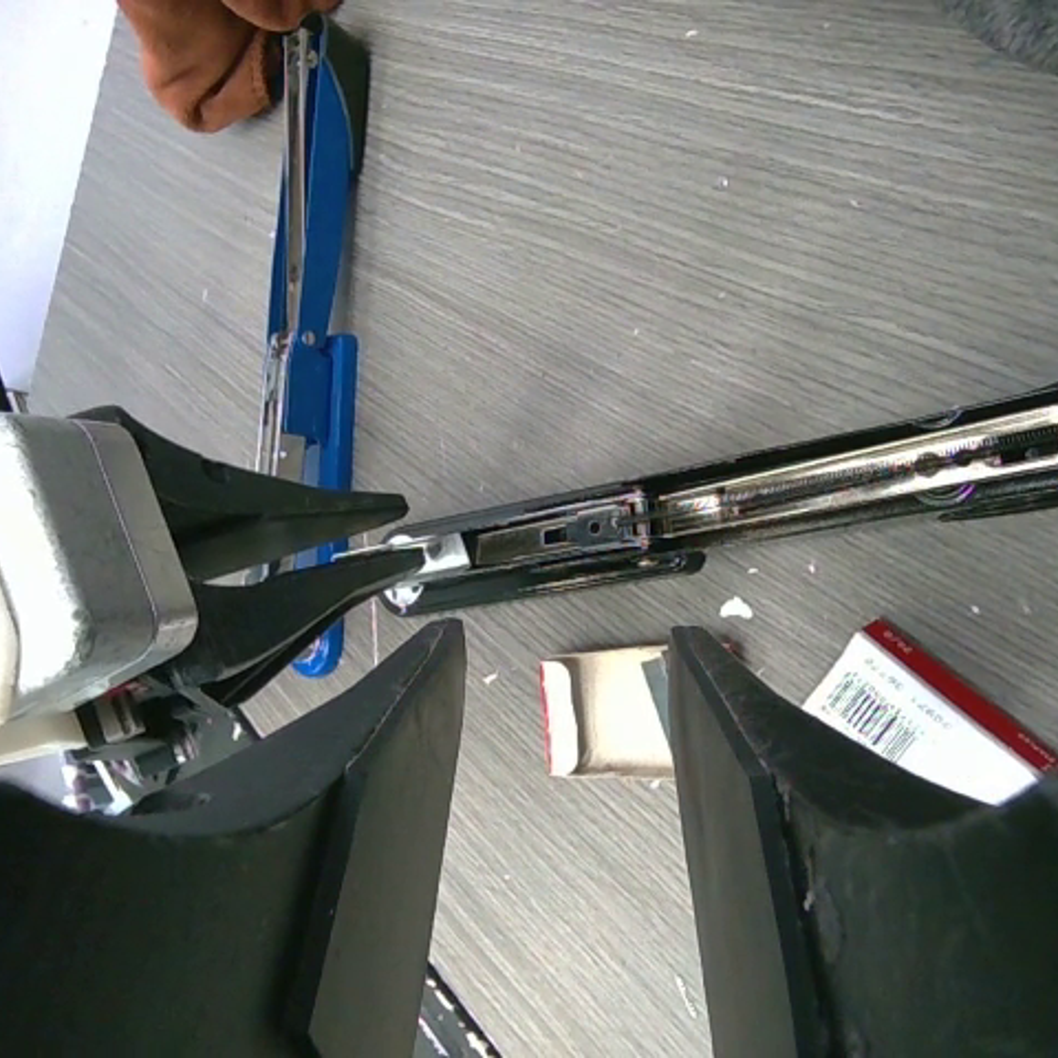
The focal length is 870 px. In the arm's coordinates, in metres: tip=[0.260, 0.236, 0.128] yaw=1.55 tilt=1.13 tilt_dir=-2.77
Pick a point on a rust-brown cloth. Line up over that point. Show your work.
Rust-brown cloth: pixel (208, 49)
Going straight down, the gripper lands at: (833, 642)
Error right in the picture ≈ -0.274 m
Error up in the picture ≈ 0.275 m
Picture right, in the arm's axes = (cos(yaw), sin(yaw)) = (cos(1.55), sin(1.55)) = (0.021, 1.000)
Picture up, in the arm's axes = (-sin(yaw), cos(yaw)) = (-1.000, 0.021)
Move = error right * picture right + error up * picture up = -0.274 * (0.021, 1.000) + 0.275 * (-1.000, 0.021) = (-0.281, -0.268) m
Target = tip + move = (0.260, 0.236) + (-0.281, -0.268) = (-0.021, -0.032) m
Distance to move = sqrt((-0.281)^2 + (-0.268)^2) = 0.388 m
Lined up before the move (within 0.02 m)? 0.388 >= 0.02, so no
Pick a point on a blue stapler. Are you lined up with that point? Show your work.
Blue stapler: pixel (311, 364)
Going straight down, the gripper lands at: (833, 642)
Error right in the picture ≈ -0.218 m
Error up in the picture ≈ 0.117 m
Picture right, in the arm's axes = (cos(yaw), sin(yaw)) = (cos(1.55), sin(1.55)) = (0.021, 1.000)
Picture up, in the arm's axes = (-sin(yaw), cos(yaw)) = (-1.000, 0.021)
Move = error right * picture right + error up * picture up = -0.218 * (0.021, 1.000) + 0.117 * (-1.000, 0.021) = (-0.122, -0.216) m
Target = tip + move = (0.260, 0.236) + (-0.122, -0.216) = (0.138, 0.020) m
Distance to move = sqrt((-0.122)^2 + (-0.216)^2) = 0.248 m
Lined up (within 0.02 m)? 0.248 >= 0.02, so no
